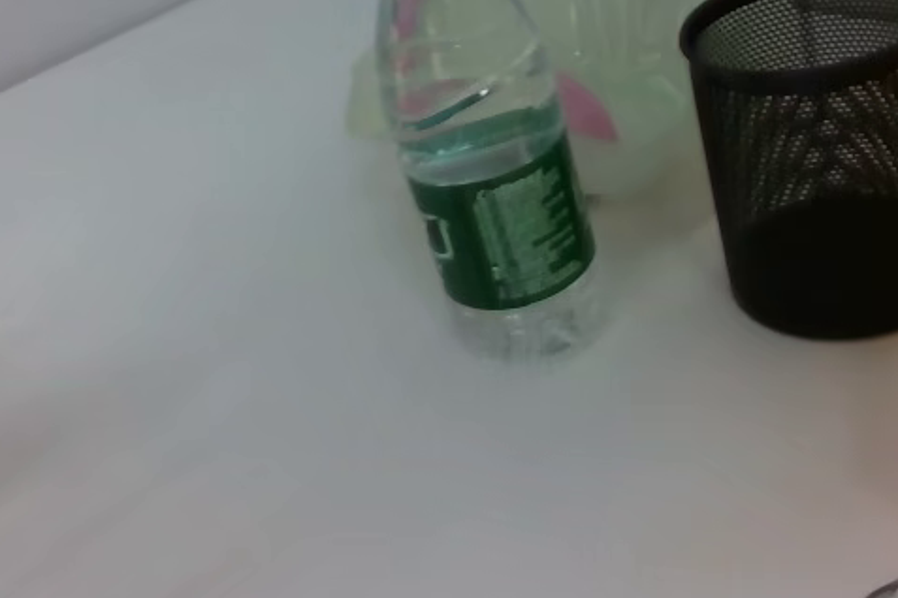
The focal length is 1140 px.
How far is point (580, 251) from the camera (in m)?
0.402
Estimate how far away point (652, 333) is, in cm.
41.2
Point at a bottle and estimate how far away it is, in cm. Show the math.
Position in the image: (469, 93)
Endpoints: (396, 138), (554, 87)
Apparent size = √((554 - 396)² + (138 - 87)²) = 166 px
Actual size ≈ 5.5 cm
Depth = focal length · actual size / apparent size = 1140 · 5.5 / 166 = 37.8 cm
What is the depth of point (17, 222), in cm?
65.2
